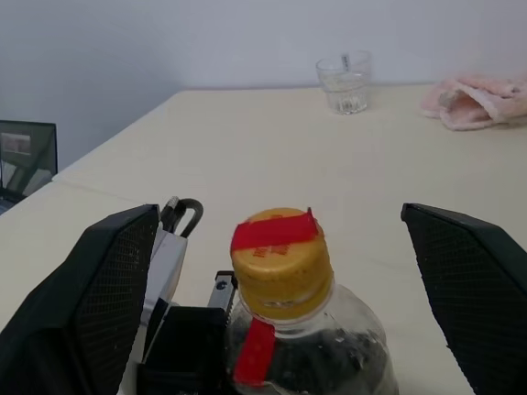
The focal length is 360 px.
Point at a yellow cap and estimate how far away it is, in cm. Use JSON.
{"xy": [284, 279], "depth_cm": 9.5}
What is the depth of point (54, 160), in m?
0.880
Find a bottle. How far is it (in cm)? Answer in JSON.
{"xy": [305, 341], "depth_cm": 11.0}
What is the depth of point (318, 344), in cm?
11.0
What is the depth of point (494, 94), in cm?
42.2
